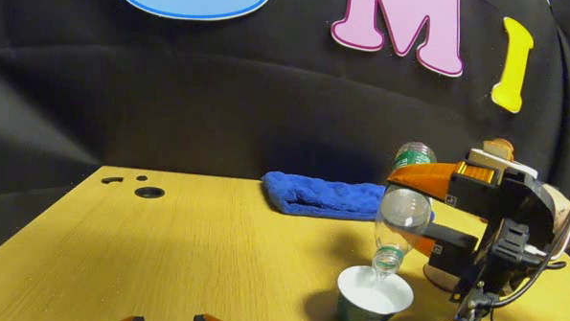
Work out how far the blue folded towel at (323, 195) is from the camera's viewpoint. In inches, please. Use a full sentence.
The camera is separated from the blue folded towel at (323, 195) by 25.1 inches.

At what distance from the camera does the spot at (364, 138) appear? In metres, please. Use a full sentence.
The spot at (364, 138) appears at a camera distance of 0.697 metres.

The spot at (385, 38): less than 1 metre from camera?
yes

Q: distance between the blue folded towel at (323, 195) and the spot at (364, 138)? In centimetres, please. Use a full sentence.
The direct distance between the blue folded towel at (323, 195) and the spot at (364, 138) works out to 18.3 centimetres.

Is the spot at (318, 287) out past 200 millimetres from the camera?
yes

